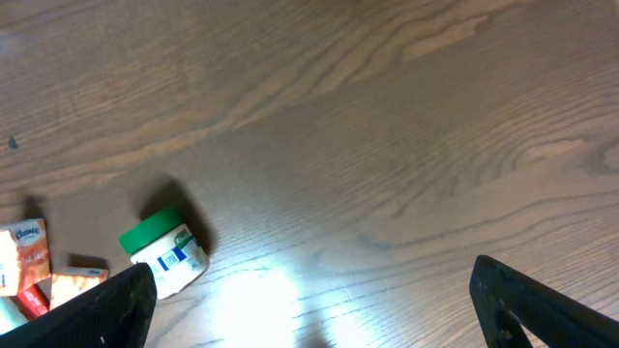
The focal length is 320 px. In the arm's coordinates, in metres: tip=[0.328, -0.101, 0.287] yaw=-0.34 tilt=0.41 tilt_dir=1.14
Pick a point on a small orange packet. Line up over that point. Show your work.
Small orange packet: pixel (24, 254)
Spot straight below the gripper: (298, 195)
Offset right in the image ≈ -0.308 m
Offset up in the image ≈ -0.065 m
Image right, in the arm's axes = (cos(yaw), sin(yaw)) = (cos(-0.34), sin(-0.34)) = (0.943, -0.333)
Image up, in the arm's axes = (-sin(yaw), cos(yaw)) = (0.333, 0.943)
Move = offset right × image right + offset up × image up = -0.308 × (0.943, -0.333) + (-0.065) × (0.333, 0.943) = (-0.312, 0.041) m
New position = tip + move = (0.328, -0.101) + (-0.312, 0.041) = (0.016, -0.060) m
Distance to move = √((-0.312)² + 0.041²) = 0.315 m
Lined up to begin with (within 0.02 m)? 0.315 ≥ 0.02, so no
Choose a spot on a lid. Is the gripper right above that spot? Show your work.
Lid: pixel (162, 222)
Spot straight below the gripper: (298, 195)
Offset right in the image ≈ -0.149 m
Offset up in the image ≈ -0.026 m
Image right, in the arm's axes = (cos(yaw), sin(yaw)) = (cos(-0.34), sin(-0.34)) = (0.943, -0.333)
Image up, in the arm's axes = (-sin(yaw), cos(yaw)) = (0.333, 0.943)
Move = offset right × image right + offset up × image up = -0.149 × (0.943, -0.333) + (-0.026) × (0.333, 0.943) = (-0.149, 0.025) m
New position = tip + move = (0.328, -0.101) + (-0.149, 0.025) = (0.179, -0.076) m
Distance to move = √((-0.149)² + 0.025²) = 0.151 m
Lined up (within 0.02 m)? 0.151 ≥ 0.02, so no
